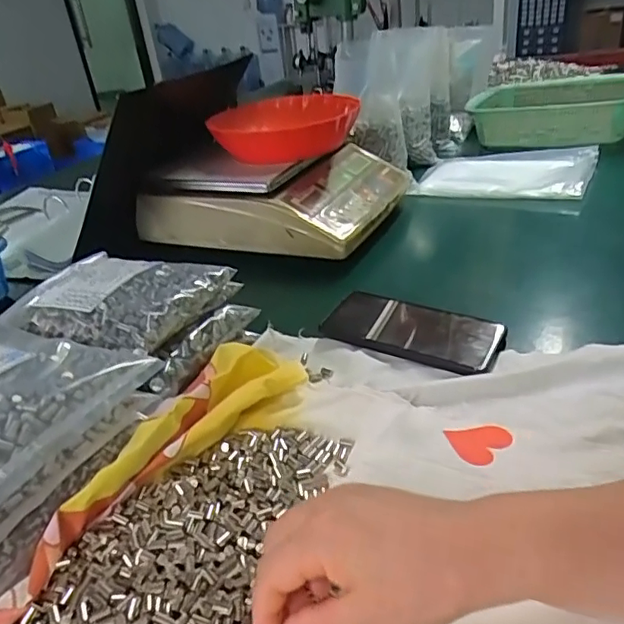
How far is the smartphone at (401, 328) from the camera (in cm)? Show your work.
Edges: (331, 311), (498, 354)
True size across the line of sight ≈ 16.3 cm
Apparent size = √((498 − 331)² + (354 − 311)²) = 172 px
Focal length ≈ 560 px
Distance from the camera = focal length × true size ÷ apparent size = 560 × 16.3 ÷ 172 = 53.1 cm
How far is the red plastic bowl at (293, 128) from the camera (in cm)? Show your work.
Edges: (206, 125), (359, 110)
True size across the line of sight ≈ 21.6 cm
Apparent size = √((359 − 206)² + (125 − 110)²) = 154 px
Distance from the camera = focal length × true size ÷ apparent size = 560 × 21.6 ÷ 154 = 78.5 cm
